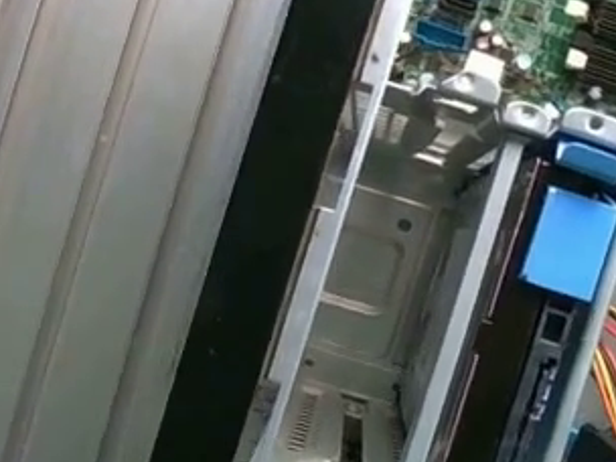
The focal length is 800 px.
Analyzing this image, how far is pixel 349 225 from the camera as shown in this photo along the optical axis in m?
0.361

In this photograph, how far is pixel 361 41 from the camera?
19.0 centimetres

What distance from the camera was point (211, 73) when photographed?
370 millimetres

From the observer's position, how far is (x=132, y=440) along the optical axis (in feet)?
1.228

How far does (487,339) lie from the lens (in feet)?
0.687

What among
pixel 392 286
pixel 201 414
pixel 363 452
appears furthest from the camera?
pixel 392 286

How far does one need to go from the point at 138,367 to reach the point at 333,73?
8.79 inches

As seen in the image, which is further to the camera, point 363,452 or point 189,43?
point 189,43

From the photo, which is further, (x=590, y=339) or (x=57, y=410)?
(x=57, y=410)

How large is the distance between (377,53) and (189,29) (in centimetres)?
19.3

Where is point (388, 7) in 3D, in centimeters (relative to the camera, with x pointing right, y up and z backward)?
(2.0, 5.4, -19.6)

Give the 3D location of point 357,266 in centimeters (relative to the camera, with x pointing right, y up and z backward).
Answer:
(2.3, -1.6, -36.1)

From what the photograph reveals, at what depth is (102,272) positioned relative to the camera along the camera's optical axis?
374 millimetres

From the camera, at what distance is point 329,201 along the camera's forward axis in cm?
19.9

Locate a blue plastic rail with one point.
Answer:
[570, 244]

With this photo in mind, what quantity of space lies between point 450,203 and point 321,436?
13.0cm

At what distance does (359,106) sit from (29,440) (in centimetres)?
25.7

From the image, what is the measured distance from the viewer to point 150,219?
373 millimetres
